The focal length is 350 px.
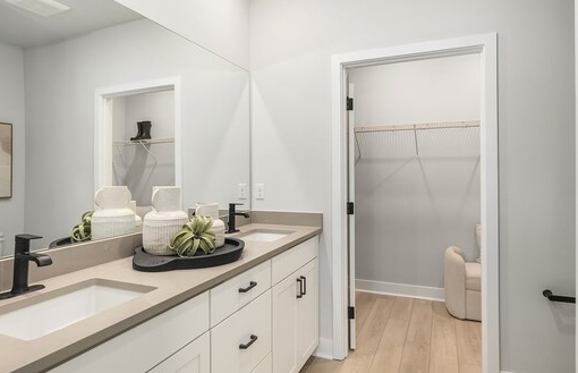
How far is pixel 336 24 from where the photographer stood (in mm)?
2356

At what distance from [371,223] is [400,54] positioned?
192 centimetres

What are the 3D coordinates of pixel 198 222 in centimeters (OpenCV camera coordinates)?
(-39, 16, 152)

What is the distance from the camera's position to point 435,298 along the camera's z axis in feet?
11.1

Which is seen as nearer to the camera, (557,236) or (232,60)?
(557,236)

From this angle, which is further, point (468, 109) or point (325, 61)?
point (468, 109)

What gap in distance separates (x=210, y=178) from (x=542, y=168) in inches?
76.4

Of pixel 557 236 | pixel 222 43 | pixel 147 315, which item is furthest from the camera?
pixel 222 43

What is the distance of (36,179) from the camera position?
4.33 feet

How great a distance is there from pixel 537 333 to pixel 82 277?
2.28 m

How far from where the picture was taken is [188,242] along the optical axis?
4.78 feet

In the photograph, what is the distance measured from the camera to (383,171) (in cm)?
359

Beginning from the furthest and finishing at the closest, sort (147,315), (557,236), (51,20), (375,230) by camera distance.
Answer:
(375,230), (557,236), (51,20), (147,315)

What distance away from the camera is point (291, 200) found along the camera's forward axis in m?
2.49

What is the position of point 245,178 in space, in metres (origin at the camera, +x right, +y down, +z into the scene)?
(-0.32, -0.06, 2.57)

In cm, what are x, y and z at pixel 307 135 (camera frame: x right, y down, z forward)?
(13, -35, 243)

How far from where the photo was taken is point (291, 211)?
2487 millimetres

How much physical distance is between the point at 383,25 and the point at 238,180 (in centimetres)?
142

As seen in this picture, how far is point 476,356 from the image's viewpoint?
2335 millimetres

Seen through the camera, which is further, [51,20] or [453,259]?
[453,259]

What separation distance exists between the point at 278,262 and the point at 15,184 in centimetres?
113

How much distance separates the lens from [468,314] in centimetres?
291

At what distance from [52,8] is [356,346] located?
2.56 metres
